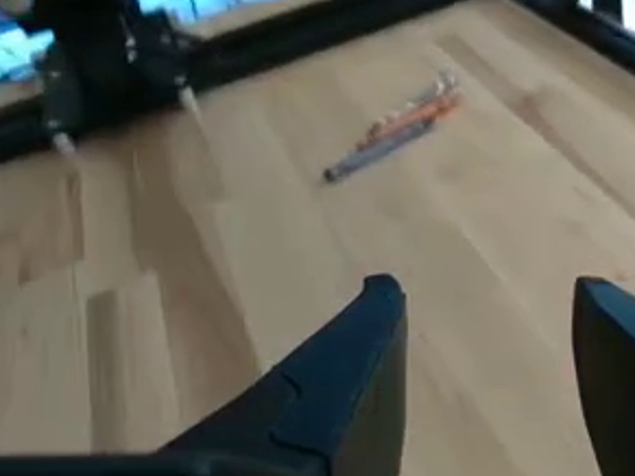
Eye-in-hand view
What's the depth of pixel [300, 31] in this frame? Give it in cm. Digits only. 67
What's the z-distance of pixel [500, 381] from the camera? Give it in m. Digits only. 0.33
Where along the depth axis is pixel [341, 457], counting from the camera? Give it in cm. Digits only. 6
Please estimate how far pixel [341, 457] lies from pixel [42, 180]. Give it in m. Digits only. 0.58
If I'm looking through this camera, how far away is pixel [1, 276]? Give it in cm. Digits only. 51
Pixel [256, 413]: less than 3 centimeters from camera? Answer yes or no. no
